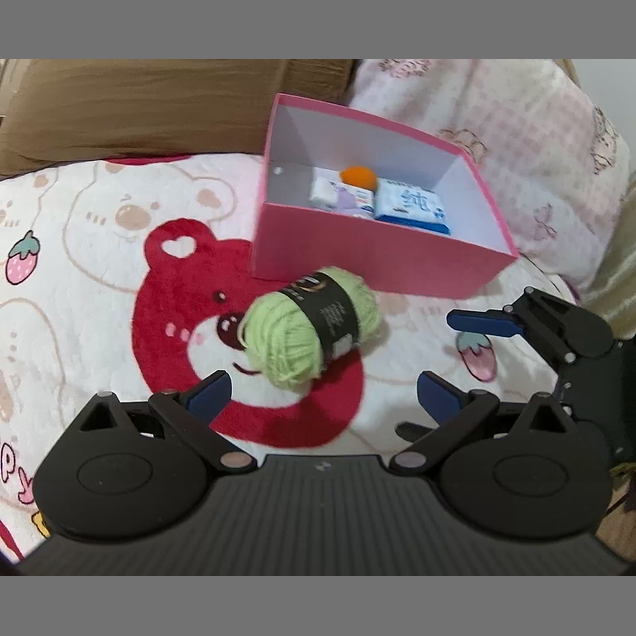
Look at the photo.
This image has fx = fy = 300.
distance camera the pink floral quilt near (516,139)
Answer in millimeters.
354 millimetres
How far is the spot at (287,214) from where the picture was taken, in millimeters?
215 millimetres
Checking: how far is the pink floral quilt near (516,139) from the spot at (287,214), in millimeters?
428 millimetres
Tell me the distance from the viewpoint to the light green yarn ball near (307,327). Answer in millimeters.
213 millimetres
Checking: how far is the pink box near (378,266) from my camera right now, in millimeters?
290 millimetres
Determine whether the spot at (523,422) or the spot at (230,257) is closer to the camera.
the spot at (523,422)
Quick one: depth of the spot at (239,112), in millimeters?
322 millimetres
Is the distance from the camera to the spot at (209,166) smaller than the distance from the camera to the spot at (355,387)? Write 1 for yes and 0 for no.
0
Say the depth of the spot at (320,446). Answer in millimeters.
235 millimetres
